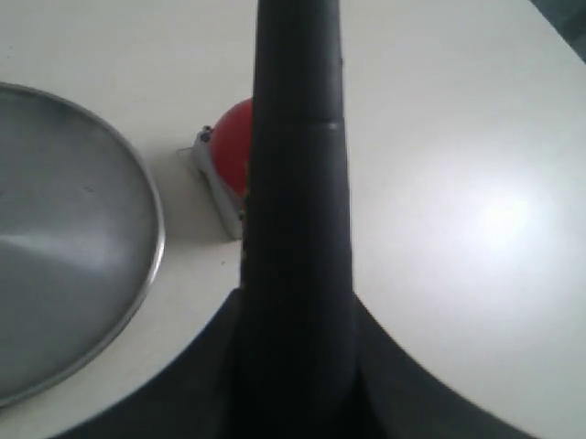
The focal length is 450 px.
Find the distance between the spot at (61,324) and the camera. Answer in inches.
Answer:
The camera is 10.1 in from the spot at (61,324).
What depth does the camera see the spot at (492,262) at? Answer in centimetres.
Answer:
The spot at (492,262) sits about 42.6 cm away.
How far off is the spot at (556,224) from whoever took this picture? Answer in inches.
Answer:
I'd estimate 19.4 in.
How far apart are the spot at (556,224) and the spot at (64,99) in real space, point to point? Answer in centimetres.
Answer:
Roughly 48.7 cm.
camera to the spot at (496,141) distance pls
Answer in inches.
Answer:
20.5 in, roughly.
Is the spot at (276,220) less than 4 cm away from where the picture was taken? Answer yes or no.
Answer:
no
